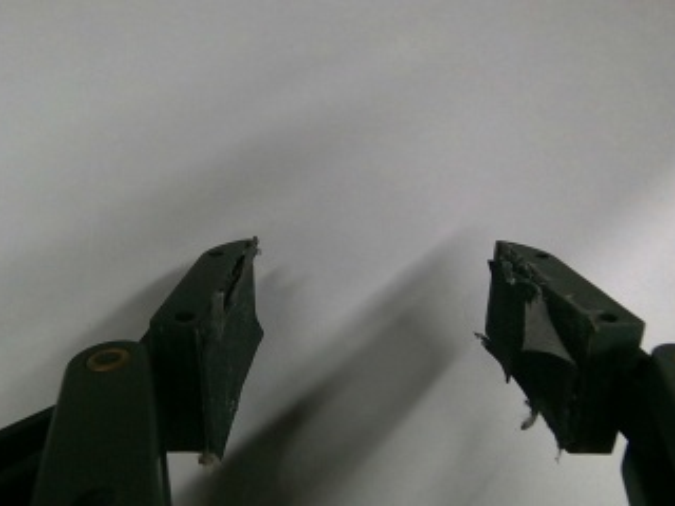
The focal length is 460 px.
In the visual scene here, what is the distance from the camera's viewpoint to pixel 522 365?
87mm

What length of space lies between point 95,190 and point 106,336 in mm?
37

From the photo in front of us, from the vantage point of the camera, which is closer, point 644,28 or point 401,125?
point 401,125

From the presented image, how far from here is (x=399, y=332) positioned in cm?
11.9

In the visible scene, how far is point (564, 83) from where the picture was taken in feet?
0.532

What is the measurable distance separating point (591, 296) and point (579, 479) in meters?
0.064

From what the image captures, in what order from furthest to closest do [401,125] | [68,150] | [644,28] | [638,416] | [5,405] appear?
1. [644,28]
2. [401,125]
3. [68,150]
4. [5,405]
5. [638,416]

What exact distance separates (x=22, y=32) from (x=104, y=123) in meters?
0.036

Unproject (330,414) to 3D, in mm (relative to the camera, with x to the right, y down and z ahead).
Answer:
(-2, 38, 108)

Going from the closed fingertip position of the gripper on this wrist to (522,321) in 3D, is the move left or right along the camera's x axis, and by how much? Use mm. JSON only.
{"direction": "right", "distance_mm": 26}

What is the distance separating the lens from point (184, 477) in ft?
0.311

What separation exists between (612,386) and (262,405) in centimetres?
7.1

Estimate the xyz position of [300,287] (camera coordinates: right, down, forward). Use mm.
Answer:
(-9, 9, 117)

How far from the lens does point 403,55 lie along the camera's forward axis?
15.0 centimetres

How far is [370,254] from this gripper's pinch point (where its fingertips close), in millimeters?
13

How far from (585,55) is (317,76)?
0.343ft

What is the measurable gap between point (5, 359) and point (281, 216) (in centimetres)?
7.0

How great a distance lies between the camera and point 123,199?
0.376 ft

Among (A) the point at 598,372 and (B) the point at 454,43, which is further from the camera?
(B) the point at 454,43

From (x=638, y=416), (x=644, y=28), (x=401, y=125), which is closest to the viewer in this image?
(x=638, y=416)

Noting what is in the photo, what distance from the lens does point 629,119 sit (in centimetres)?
16.3

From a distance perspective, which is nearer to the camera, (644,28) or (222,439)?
(222,439)

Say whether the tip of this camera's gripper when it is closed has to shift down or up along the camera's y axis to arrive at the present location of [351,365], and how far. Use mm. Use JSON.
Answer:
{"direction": "down", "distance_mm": 20}

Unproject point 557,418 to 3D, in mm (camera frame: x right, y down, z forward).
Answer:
(37, 28, 76)

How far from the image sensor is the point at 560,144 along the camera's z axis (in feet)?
0.499

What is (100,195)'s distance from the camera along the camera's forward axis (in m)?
0.114

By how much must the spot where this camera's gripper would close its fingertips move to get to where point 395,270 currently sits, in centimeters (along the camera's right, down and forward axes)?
(0.7, -0.3, 1.1)
